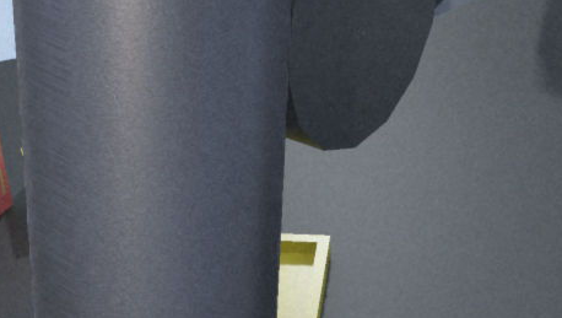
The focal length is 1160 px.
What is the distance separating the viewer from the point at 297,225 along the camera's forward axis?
0.747m

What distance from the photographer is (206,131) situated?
27.8 cm

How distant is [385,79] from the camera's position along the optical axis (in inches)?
15.34

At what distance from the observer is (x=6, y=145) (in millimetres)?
846

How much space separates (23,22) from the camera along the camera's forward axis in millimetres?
279

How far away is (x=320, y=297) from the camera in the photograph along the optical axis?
26.36 inches

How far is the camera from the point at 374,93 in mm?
386

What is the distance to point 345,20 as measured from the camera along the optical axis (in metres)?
0.357

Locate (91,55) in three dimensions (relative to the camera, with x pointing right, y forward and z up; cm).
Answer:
(-4.3, 26.9, 2.4)

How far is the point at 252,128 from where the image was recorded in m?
0.286
